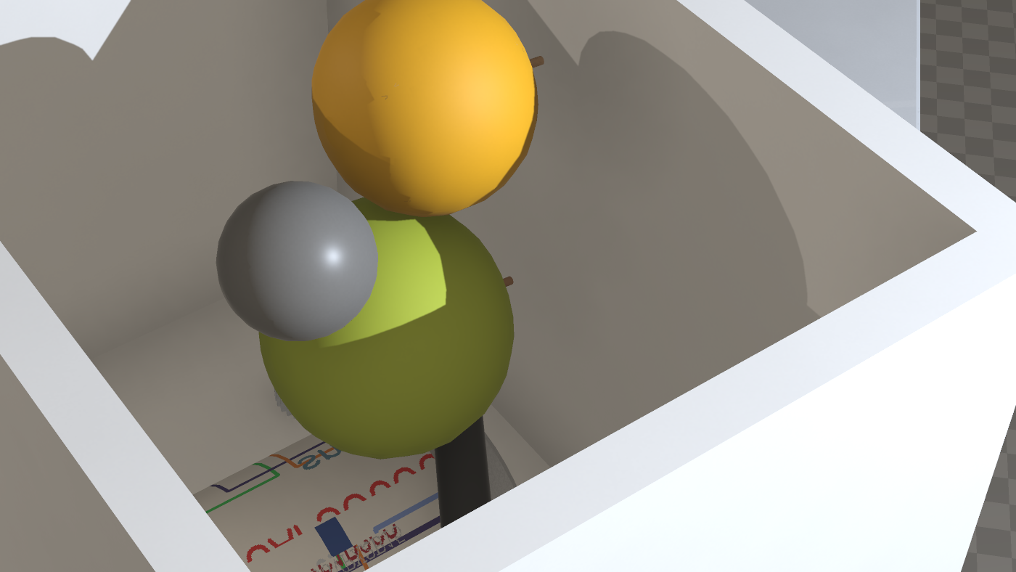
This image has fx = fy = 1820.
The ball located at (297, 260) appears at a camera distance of 43.3 centimeters.
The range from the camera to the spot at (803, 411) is 36.0 centimeters.
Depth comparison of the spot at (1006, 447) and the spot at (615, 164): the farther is the spot at (1006, 447).
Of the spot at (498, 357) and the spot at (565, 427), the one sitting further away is the spot at (565, 427).
